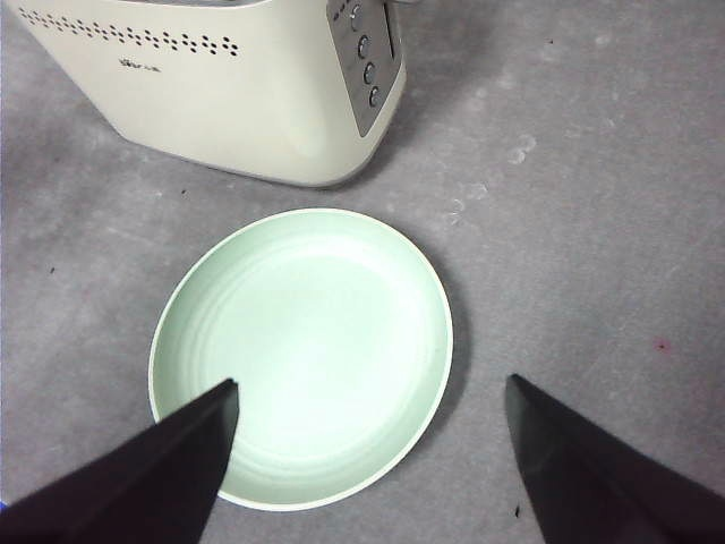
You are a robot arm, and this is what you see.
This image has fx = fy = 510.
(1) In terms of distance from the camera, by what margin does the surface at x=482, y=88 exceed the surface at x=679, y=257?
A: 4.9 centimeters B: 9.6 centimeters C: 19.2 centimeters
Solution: B
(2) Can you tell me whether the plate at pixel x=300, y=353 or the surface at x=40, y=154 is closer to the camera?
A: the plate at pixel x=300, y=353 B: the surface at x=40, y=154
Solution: A
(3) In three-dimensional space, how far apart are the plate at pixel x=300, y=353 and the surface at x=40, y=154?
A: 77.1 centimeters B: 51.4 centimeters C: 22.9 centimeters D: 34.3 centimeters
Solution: D
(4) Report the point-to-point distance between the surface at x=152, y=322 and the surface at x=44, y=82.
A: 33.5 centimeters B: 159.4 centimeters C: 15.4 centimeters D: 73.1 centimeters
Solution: A
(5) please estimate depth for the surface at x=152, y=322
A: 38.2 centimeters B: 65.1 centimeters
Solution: A
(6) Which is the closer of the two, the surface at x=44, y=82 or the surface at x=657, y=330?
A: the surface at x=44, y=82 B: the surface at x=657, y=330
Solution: B
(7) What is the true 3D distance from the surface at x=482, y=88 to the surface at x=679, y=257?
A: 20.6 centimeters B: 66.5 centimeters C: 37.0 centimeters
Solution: A
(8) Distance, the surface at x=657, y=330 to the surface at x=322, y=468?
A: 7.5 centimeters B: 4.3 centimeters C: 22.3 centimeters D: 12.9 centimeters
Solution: C
